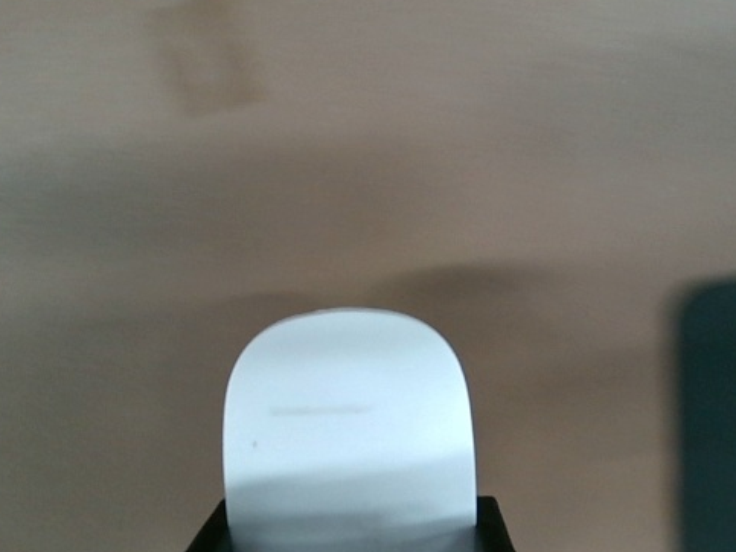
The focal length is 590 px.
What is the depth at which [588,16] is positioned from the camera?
0.158 metres

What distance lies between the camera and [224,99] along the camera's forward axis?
16.5 centimetres

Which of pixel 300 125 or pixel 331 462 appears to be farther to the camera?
pixel 300 125

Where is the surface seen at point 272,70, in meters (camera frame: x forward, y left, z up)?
(0.163, 0.026, 0.055)

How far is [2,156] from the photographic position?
17.1cm

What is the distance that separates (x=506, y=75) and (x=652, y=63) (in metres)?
0.040

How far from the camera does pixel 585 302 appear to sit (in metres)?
0.179

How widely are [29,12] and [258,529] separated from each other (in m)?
0.145

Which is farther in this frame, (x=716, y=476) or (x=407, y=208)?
(x=716, y=476)

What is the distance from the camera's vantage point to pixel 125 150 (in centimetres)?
17.0

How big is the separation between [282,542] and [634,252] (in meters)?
0.128

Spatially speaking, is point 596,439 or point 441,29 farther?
point 596,439

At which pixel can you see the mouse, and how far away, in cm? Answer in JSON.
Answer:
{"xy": [348, 462], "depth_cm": 13.6}

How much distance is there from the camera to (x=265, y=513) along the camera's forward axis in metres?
0.137

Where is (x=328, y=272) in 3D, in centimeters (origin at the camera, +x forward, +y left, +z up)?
(17.8, 1.2, 0.1)

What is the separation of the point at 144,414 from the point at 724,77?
200mm

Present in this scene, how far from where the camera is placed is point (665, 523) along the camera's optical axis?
200 mm

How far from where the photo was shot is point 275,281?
0.179m
